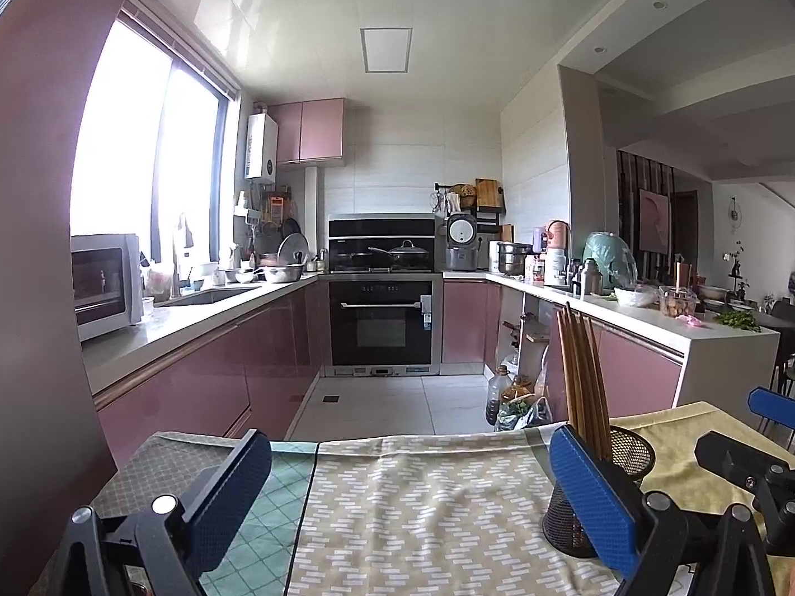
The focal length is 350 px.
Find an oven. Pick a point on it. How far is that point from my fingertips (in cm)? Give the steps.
Where the fingertips would meet: pixel (409, 423), depth ≈ 13.1 cm
Oven: pixel (385, 318), depth ≈ 255.1 cm
Ahead = object depth − fingertip depth = 255.1 − 13.1 = 242.0 cm
Right of the fingertips ≈ -18.2 cm
Down from the fingertips ≈ -14.4 cm
Total distance = √(ahead² + right² + down²) = √(242.0² + (-18.2)² + (-14.4)²) = 243.1 cm
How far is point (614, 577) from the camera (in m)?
0.200
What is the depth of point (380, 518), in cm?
30.4
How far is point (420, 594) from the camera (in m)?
0.215
